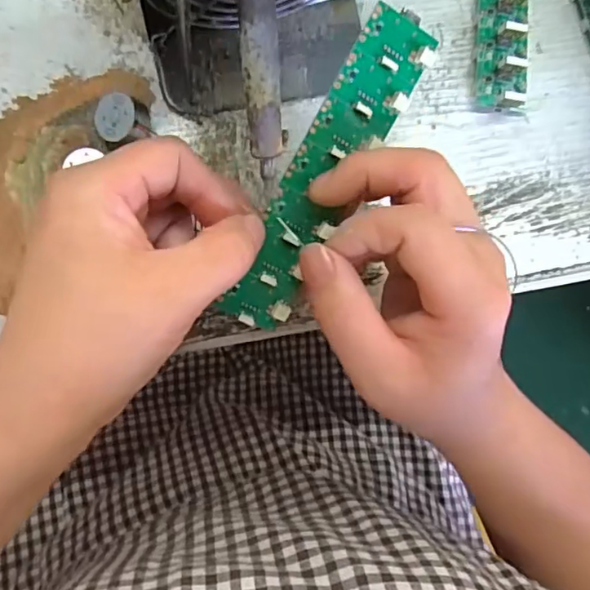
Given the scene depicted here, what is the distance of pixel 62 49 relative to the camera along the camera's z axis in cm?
27.3

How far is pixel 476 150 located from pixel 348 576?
0.217 m

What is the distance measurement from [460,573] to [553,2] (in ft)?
0.987

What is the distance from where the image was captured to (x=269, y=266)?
233 mm

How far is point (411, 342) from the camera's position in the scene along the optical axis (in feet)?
0.692

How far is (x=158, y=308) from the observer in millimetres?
176

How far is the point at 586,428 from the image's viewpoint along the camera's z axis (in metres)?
1.052

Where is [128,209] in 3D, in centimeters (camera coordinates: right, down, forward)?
(-5.7, -3.0, 18.7)

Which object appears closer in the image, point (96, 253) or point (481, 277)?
point (96, 253)

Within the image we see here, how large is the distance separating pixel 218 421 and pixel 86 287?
27.4 cm

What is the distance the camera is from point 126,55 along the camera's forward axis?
0.908 feet

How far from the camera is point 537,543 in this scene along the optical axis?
29.1 centimetres

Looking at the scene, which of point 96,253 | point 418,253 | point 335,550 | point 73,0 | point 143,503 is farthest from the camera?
point 143,503

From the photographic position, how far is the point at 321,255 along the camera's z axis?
0.688 feet

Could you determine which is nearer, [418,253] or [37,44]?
[418,253]

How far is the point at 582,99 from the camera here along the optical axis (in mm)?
312

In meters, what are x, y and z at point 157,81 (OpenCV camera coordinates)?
(-0.071, -0.111, 0.279)

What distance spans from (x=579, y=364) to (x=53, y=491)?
942mm

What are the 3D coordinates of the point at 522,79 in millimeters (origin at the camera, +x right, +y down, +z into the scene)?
(124, -118, 303)

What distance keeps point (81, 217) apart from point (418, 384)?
0.133 meters

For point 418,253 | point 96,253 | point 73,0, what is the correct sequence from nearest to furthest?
point 96,253, point 418,253, point 73,0

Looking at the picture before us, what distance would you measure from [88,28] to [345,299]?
0.648ft

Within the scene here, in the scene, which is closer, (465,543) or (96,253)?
(96,253)
